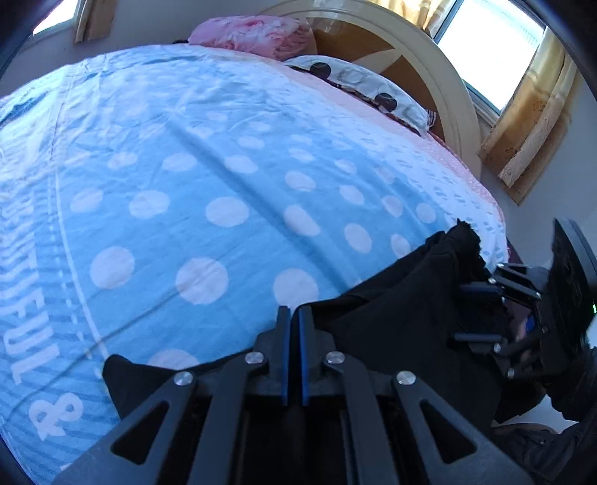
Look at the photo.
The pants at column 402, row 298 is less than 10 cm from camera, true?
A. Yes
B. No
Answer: B
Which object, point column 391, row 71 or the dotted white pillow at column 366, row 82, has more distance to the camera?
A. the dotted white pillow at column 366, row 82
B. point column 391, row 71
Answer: B
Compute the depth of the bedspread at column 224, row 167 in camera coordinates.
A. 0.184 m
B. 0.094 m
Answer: A
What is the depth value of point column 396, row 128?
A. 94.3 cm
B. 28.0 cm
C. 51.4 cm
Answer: C
